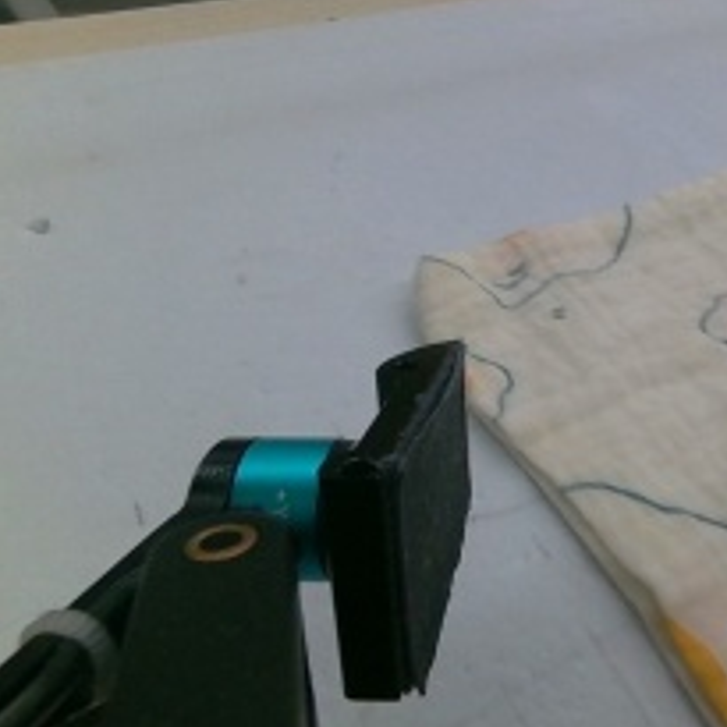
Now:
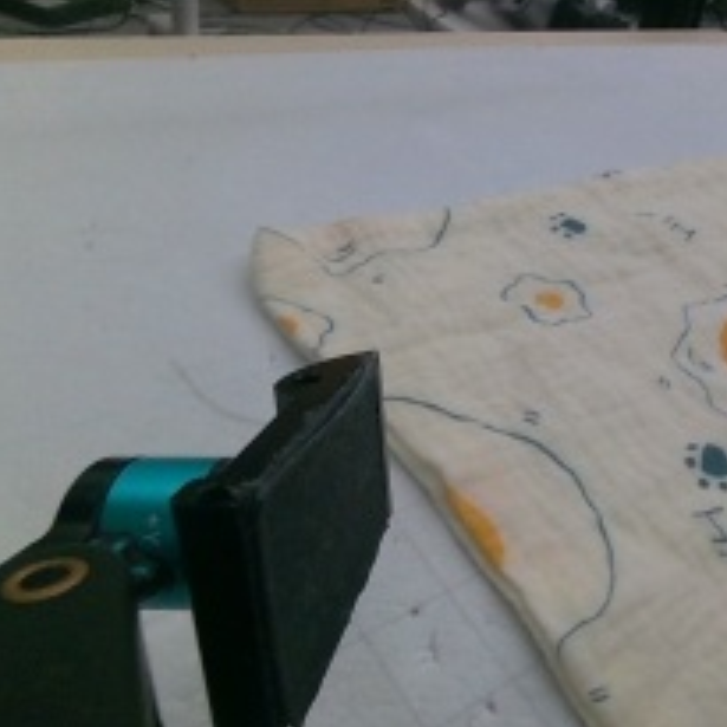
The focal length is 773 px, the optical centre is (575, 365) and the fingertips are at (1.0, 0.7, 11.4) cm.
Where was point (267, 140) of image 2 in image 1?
[421, 127]
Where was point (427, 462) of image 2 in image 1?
[636, 578]
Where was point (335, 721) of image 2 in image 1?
out of view
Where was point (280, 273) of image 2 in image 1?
[447, 312]
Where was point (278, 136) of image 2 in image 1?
[432, 121]
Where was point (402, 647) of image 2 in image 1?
out of view
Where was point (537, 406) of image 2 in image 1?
out of view
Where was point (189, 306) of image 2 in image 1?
[353, 361]
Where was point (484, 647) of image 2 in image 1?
out of view
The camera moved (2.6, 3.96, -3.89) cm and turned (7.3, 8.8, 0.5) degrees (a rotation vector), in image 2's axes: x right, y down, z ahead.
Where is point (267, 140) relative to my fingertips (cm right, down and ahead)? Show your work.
Same point in image 1: (421, 127)
Lens distortion: small
Without the rotation = (421, 127) rotated by (-7.3, -8.8, -0.5) degrees = (298, 226)
Shift in y = 226 − 140 = 86 px
Pixels from centre = 226 − 365 = -139 px
Depth = (focal length × move down − pixels from centre × move ahead) ÷ shift = (773 × 3.96 − (-139) × (-3.89)) ÷ 86 = (3061.08 − 540.71) ÷ 86 = 2520.37 ÷ 86 = 29.3 cm
Right of the camera = (x − centre x) × depth ÷ focal length = (267 − 575) × 29.3 ÷ 773 = -11.7 cm
Down from the camera = (y − centre y) × depth ÷ focal length = (140 − 365) × 29.3 ÷ 773 = -8.5 cm
From the fingertips = (right, down, depth) − fingertips = (-11.7, -8.5, 29.3) − (1.0, 0.7, 11.4) = (-12.7, -9.2, 17.9) cm
Between the fingers? no
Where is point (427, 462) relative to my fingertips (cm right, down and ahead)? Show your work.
Same point in image 1: (636, 578)
Lens distortion: small
Without the rotation = (636, 578) rotated by (-7.3, -8.8, -0.5) degrees = (519, 688)
Shift in y = 688 − 462 = 226 px
Pixels from centre = 688 − 365 = 323 px
Depth = (focal length × move down − pixels from centre × move ahead) ÷ shift = (773 × 3.96 − 323 × (-3.89)) ÷ 226 = (3061.08 − (-1256.47)) ÷ 226 = 4317.55 ÷ 226 = 19.1 cm
Right of the camera = (x − centre x) × depth ÷ focal length = (427 − 575) × 19.1 ÷ 773 = -3.7 cm
Down from the camera = (y − centre y) × depth ÷ focal length = (462 − 365) × 19.1 ÷ 773 = 2.4 cm
From the fingertips = (right, down, depth) − fingertips = (-3.7, 2.4, 19.1) − (1.0, 0.7, 11.4) = (-4.7, 1.7, 7.7) cm
Between the fingers? no
